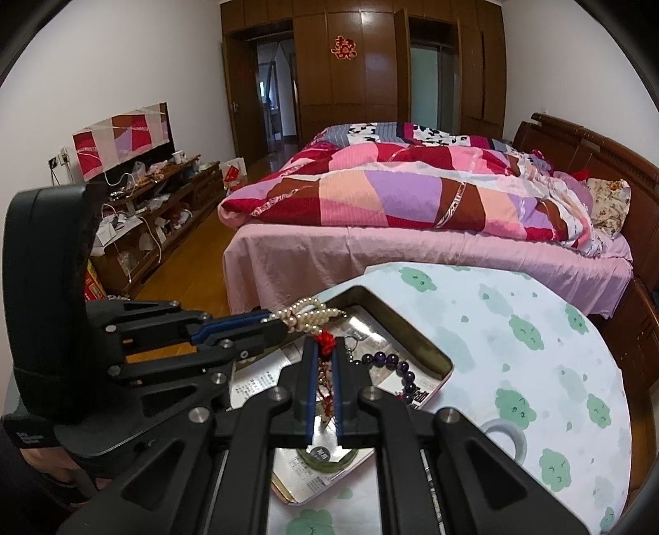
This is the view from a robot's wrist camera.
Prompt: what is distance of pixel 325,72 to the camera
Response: Approximately 87.7 inches.

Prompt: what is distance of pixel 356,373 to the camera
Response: Approximately 3.6 inches.

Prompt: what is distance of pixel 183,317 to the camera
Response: Approximately 5.4 inches.

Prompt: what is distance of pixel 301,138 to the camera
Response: Approximately 113.9 inches.

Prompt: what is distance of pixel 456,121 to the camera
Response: Approximately 89.9 inches.

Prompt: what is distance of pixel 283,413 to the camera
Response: Approximately 2.9 inches.

